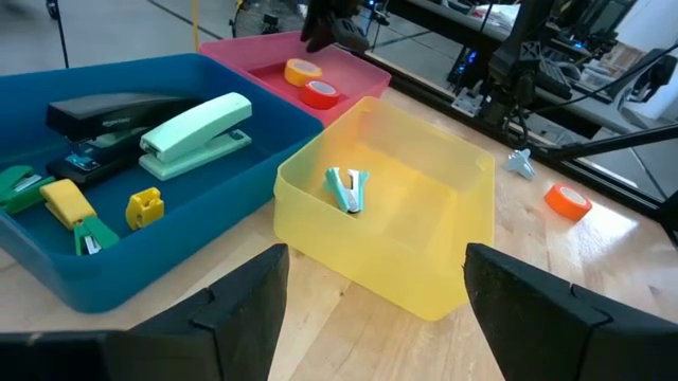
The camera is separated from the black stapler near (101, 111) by 27.1 centimeters.
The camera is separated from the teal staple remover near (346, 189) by 36.1 centimeters.
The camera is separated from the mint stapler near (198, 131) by 32.0 centimeters.
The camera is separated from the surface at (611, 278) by 43.0 centimeters.
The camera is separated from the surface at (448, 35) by 100.6 centimeters.
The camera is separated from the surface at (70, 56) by 201.9 centimeters.
